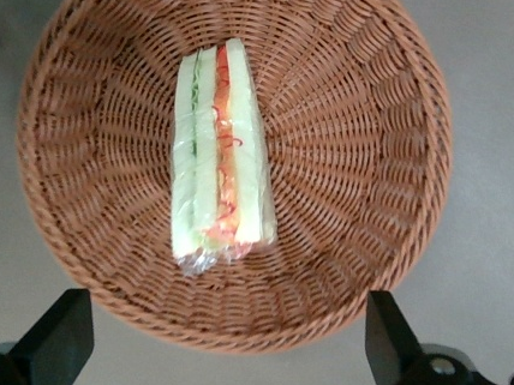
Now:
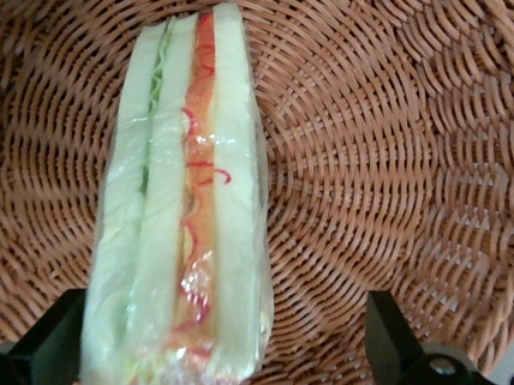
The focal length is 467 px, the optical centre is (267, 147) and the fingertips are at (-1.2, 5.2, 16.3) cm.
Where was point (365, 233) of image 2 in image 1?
[337, 179]
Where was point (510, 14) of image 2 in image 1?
[406, 33]
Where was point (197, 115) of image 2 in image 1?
[221, 109]
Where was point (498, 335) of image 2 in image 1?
[420, 233]
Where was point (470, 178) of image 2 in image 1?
[400, 137]
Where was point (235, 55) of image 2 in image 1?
[241, 72]
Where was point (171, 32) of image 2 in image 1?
[200, 60]
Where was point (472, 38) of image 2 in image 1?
[388, 48]
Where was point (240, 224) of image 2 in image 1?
[249, 166]
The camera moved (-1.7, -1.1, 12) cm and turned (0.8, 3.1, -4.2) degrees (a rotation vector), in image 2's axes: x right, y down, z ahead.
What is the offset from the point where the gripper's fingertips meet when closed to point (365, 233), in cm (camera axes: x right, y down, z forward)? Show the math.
In image 1: (337, 179)
Lens distortion: small
Corrected for the turn = (337, 179) rotated by (-0.8, -3.1, 4.2) degrees = (309, 189)
Parallax in x = 309 - 365 = -56 px
Pixels from centre = 309 - 267 = 42 px
Depth = (focal length * move right - pixels from centre * move ahead) / parallax = (467 * (-1.7) - 42 * 12) / (-56) = (-793.9 - 504) / (-56) = -1297.9 / (-56) = 23.2 cm
Right of the camera = (x - centre x) * depth / focal length = (365 - 267) * 23.2 / 467 = 4.9 cm
Down from the camera = (y - centre y) * depth / focal length = (233 - 147) * 23.2 / 467 = 4.3 cm
From the fingertips = (right, down, depth) - fingertips = (4.9, 4.3, 23.2) - (-1.2, 5.2, 16.3) = (6.1, -0.9, 6.9) cm
Between the fingers? no
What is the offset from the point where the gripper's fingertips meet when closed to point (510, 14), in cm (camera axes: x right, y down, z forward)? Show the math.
In image 1: (406, 33)
Lens distortion: small
Corrected for the turn = (406, 33) rotated by (-0.8, -3.1, 4.2) degrees = (386, 51)
Parallax in x = 386 - 510 = -124 px
Pixels from centre = 386 - 267 = 119 px
Depth = (focal length * move right - pixels from centre * move ahead) / parallax = (467 * (-1.7) - 119 * 12) / (-124) = (-793.9 - 1428) / (-124) = -2221.9 / (-124) = 17.9 cm
Right of the camera = (x - centre x) * depth / focal length = (510 - 267) * 17.9 / 467 = 9.3 cm
Down from the camera = (y - centre y) * depth / focal length = (14 - 147) * 17.9 / 467 = -5.1 cm
From the fingertips = (right, down, depth) - fingertips = (9.3, -5.1, 17.9) - (-1.2, 5.2, 16.3) = (10.5, -10.3, 1.6) cm
Between the fingers? no
